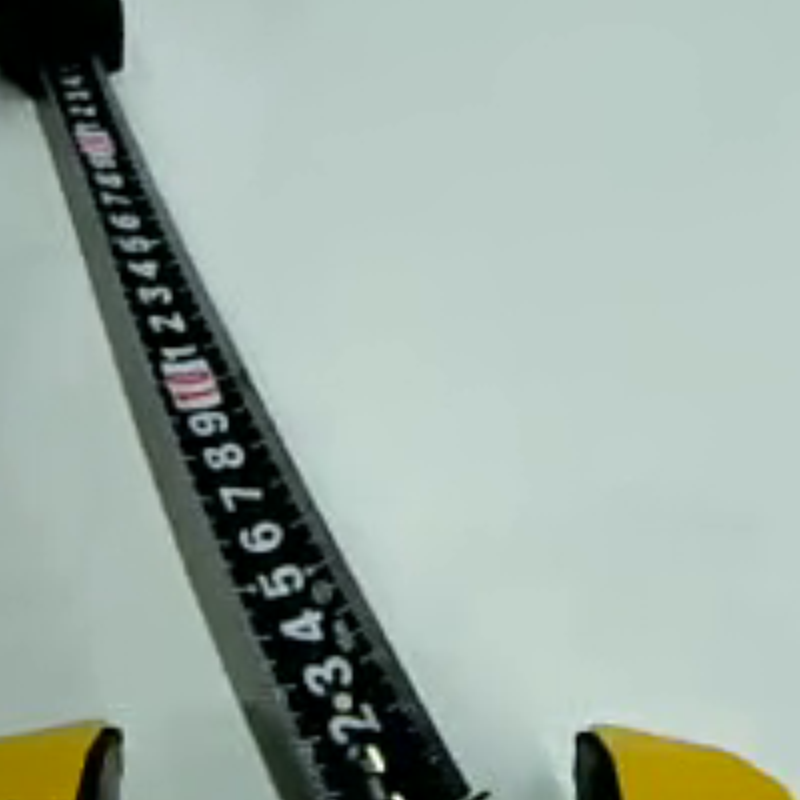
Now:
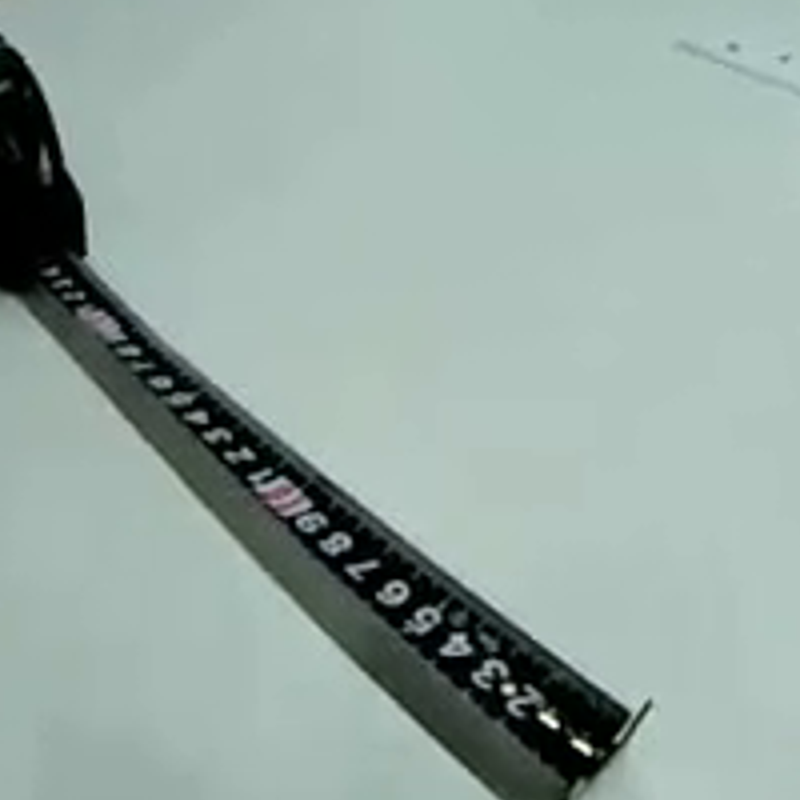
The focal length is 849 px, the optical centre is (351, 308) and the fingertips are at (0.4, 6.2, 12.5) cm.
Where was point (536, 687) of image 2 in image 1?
[376, 711]
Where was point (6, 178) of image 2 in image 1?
out of view
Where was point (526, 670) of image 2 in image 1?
[371, 685]
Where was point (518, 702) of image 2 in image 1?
[346, 722]
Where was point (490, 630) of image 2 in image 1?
[350, 619]
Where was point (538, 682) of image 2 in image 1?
[380, 705]
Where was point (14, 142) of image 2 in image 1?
out of view
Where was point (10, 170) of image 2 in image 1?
out of view
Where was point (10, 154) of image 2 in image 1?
out of view
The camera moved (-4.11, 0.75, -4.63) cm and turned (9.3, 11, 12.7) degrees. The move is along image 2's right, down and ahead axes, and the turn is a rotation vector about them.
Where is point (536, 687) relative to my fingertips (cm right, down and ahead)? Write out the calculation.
Match in image 1: (376, 711)
Lens distortion: large, but it mostly cancels out here
Corrected for the turn = (376, 711) rotated by (-9.3, -11, -12.7) degrees = (321, 898)
Disparity in x = 321 − 536 = -215 px
Pixels from centre = 321 − 351 = -30 px
Depth = (focal length × move right − pixels from centre × move ahead) / disparity = (849 × (-4.11) − (-30) × (-4.63)) / (-215) = (-3489.39 − 138.9) / (-215) = -3628.29 / (-215) = 16.9 cm
Right of the camera ≈ 4.0 cm
Down from the camera ≈ 8.3 cm
Offset = (right, down, depth) − fingertips = (4.0, 8.3, 16.9) − (0.4, 6.2, 12.5) = (3.6, 2.1, 4.4) cm
Between the fingers? no
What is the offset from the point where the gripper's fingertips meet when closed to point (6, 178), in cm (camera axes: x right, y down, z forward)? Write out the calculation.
Match in image 1: out of view, so can't triangulate
Depth ≈ 28.5 cm
Right of the camera ≈ -12.4 cm
Down from the camera ≈ -4.7 cm
Offset = (right, down, depth) − fingertips = (-12.4, -4.7, 28.5) − (0.4, 6.2, 12.5) = (-12.8, -10.9, 16.0) cm
Between the fingers? no
